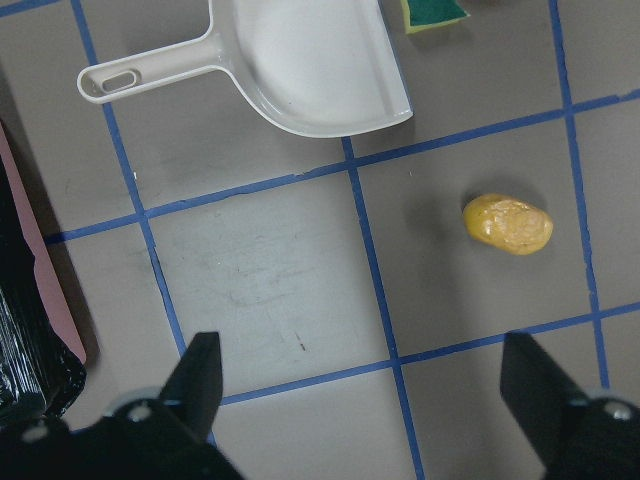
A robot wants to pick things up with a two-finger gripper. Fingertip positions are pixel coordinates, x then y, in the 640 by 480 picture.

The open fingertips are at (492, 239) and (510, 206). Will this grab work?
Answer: No

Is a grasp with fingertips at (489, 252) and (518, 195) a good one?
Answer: Yes

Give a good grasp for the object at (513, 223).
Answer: [[487, 255], [517, 191]]

